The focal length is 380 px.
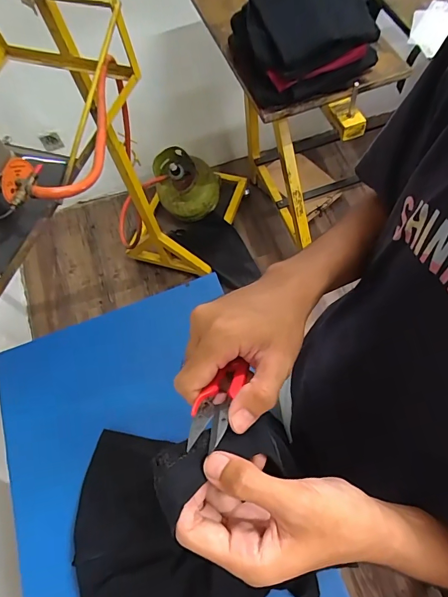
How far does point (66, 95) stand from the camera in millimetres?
1108

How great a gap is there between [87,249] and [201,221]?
61.6 centimetres

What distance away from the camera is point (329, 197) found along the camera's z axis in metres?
1.82

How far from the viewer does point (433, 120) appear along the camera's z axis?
28.0cm

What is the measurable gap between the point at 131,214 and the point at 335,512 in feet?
6.21

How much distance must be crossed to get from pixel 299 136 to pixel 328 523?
79.26 inches

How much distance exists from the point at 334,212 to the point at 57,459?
1598 mm

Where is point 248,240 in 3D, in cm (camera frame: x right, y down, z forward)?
(12.1, -26.4, 180.3)

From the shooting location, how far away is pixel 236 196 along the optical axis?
176.0 centimetres

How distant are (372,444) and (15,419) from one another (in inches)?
29.41

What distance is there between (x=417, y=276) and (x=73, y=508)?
80.9 centimetres

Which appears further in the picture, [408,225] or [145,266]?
[145,266]

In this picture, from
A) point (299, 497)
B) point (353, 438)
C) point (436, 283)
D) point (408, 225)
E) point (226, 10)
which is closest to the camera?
point (299, 497)

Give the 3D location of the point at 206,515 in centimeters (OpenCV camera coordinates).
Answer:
(-1.1, 13.1, 21.7)

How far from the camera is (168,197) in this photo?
1679 millimetres

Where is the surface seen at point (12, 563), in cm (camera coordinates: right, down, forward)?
(-59.1, 74.6, 104.0)

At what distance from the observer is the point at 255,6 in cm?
92.9

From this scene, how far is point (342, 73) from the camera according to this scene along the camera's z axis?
95.7 cm

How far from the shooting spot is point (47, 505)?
764 millimetres

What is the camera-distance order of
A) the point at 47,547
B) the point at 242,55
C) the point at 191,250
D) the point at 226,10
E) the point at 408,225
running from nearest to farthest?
1. the point at 408,225
2. the point at 47,547
3. the point at 242,55
4. the point at 226,10
5. the point at 191,250

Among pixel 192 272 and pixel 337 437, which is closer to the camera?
pixel 337 437

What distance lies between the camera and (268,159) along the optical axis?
1818 mm

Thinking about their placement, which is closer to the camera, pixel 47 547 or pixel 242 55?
pixel 47 547
